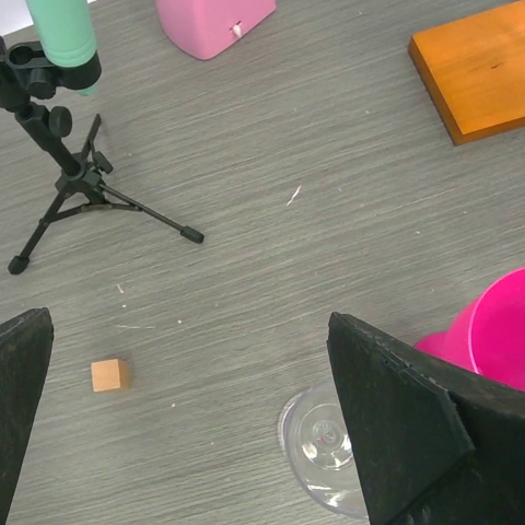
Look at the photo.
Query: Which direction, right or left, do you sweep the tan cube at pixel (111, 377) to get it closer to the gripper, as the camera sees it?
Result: Right.
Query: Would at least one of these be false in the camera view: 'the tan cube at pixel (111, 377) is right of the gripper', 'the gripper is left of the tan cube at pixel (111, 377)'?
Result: Yes.
